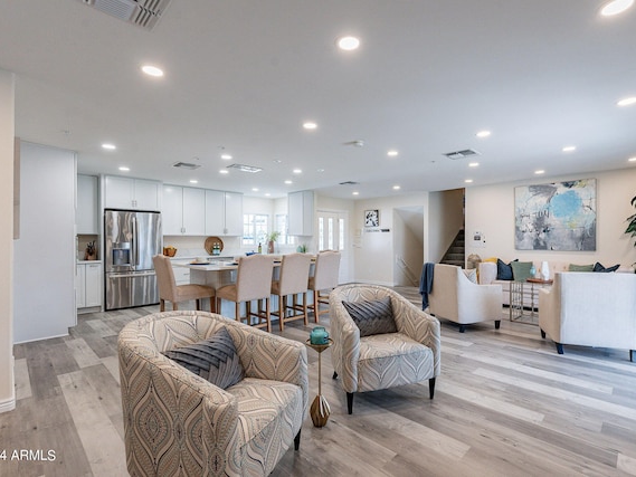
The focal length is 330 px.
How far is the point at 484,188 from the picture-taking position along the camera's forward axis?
7.10 meters

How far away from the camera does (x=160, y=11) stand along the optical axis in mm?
1817

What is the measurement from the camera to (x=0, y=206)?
102 inches

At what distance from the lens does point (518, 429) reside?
84.6 inches

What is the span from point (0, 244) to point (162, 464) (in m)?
2.23

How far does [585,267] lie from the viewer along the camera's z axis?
5.38 metres

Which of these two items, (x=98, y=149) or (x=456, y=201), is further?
(x=456, y=201)

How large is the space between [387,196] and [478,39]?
7.12 meters

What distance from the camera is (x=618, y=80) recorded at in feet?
8.00

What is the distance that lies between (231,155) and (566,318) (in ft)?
15.0

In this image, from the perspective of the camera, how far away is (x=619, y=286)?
324 centimetres

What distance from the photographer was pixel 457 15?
177 centimetres

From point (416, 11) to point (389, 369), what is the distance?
7.46 ft

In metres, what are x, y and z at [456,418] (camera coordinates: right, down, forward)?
(0.98, 1.27, 2.31)

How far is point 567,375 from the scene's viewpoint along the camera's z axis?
2.97 m

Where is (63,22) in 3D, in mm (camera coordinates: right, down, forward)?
(-1428, -1212, 1948)

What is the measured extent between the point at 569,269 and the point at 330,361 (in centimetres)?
479

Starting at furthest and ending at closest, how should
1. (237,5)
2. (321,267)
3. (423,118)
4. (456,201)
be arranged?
1. (456,201)
2. (321,267)
3. (423,118)
4. (237,5)

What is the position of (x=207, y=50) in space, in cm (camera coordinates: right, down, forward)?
(-71, -121, 219)

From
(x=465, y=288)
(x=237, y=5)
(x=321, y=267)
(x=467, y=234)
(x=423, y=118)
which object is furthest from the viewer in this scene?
(x=467, y=234)

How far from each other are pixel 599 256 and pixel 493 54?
5.37m

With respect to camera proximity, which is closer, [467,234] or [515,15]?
[515,15]
